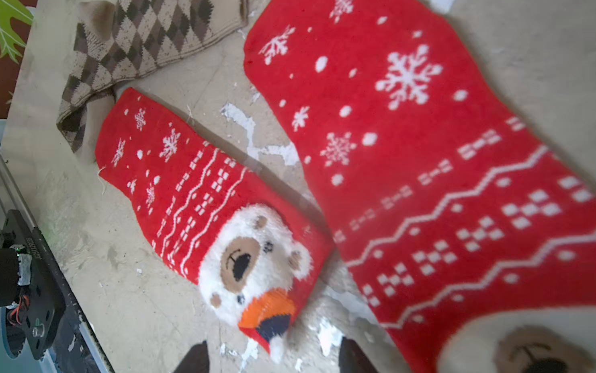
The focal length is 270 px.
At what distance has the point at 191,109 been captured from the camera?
7.92 inches

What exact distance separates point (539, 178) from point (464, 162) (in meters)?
0.022

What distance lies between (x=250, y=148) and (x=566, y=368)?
0.526 ft

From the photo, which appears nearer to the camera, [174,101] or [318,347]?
[318,347]

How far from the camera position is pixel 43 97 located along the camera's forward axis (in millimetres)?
340

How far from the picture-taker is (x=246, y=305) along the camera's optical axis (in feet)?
0.440

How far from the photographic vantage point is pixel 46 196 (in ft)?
1.000

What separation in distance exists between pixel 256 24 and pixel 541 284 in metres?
0.180

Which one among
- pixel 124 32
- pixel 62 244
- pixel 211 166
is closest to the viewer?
pixel 211 166

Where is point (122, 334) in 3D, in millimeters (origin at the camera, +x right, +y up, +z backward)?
(-147, -116, -206)

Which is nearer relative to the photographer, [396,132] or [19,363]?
[396,132]

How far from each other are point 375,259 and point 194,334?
0.438 feet

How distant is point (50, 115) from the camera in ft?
1.061

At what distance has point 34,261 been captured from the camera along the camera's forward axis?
277mm

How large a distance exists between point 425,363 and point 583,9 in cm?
13.3

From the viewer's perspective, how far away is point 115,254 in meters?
0.224

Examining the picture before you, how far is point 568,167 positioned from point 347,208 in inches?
2.89

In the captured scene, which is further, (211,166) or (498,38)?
(211,166)

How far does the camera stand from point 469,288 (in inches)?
4.01

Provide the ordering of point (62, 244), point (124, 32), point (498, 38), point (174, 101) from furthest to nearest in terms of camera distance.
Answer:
point (62, 244)
point (124, 32)
point (174, 101)
point (498, 38)

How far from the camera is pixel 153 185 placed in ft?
0.622

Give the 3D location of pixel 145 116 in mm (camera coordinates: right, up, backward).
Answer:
(-127, 54, -216)

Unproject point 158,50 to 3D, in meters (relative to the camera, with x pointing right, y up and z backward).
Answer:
(-0.115, 0.104, -0.219)
